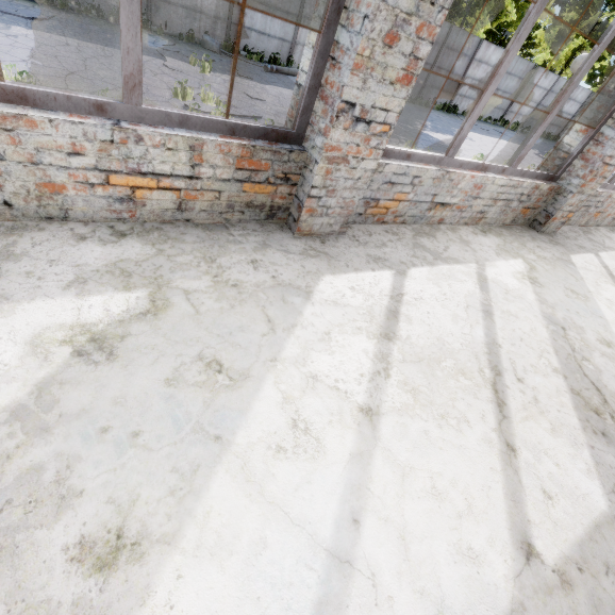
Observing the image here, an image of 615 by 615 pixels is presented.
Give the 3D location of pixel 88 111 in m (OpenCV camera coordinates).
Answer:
(-1.35, -1.21, 2.04)

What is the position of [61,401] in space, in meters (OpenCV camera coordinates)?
(-1.13, 0.43, 1.54)

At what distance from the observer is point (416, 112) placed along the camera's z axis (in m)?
17.6

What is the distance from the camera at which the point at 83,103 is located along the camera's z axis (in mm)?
2007

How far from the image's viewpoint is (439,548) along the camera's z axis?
1.63 meters

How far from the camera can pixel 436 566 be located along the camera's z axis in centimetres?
157

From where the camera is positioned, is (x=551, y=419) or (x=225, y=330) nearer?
(x=225, y=330)

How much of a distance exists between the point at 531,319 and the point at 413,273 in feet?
4.19

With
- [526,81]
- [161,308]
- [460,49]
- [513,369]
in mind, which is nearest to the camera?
[161,308]

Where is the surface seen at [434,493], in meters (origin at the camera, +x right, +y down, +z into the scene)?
(0.66, 0.97, 1.82)

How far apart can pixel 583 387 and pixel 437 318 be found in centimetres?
132

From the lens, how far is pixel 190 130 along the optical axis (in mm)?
2379

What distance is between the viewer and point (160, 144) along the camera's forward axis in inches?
88.8

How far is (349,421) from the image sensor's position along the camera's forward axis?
1.95m

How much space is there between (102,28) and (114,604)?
1504cm

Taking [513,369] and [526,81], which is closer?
[513,369]

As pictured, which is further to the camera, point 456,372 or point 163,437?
point 456,372

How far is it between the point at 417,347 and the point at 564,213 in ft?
15.1

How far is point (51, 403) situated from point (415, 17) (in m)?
3.06

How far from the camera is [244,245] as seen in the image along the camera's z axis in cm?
281

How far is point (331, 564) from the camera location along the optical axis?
1441 mm

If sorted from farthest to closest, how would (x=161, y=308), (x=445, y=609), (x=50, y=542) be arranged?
(x=161, y=308) > (x=445, y=609) > (x=50, y=542)

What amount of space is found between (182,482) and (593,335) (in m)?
4.13
